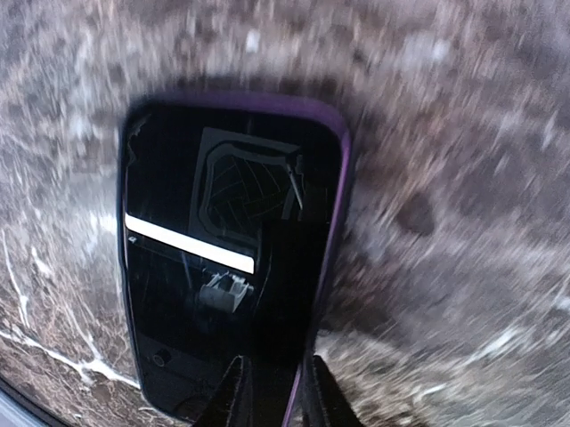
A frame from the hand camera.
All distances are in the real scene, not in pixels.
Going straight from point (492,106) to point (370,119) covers 1.8 in.
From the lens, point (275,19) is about 3.3 in away.
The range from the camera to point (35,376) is 6.5 in.
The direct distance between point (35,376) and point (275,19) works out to 11.2 in.
